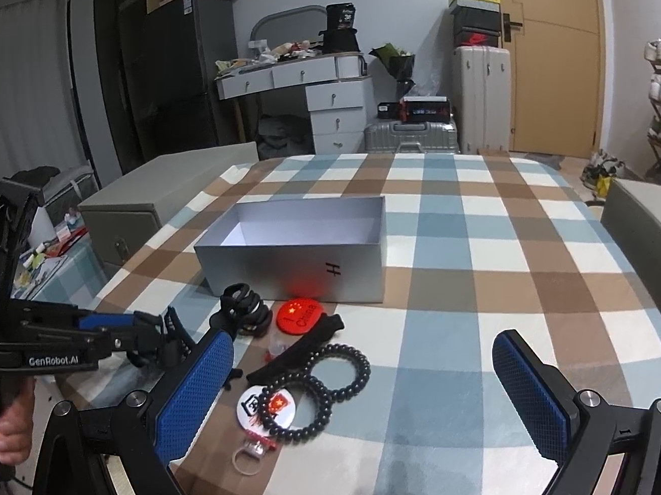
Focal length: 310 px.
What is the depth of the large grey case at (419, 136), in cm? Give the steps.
Real size ≈ 46.0 cm
Edges: (364, 136), (457, 137)
Apparent size = √((457 − 364)² + (137 − 136)²) = 93 px
Distance from the camera = focal length × real size ÷ apparent size = 310 × 46.0 ÷ 93 = 153.3 cm
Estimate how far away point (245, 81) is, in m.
1.639
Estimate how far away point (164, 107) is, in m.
1.777
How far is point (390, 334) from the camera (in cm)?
24.8
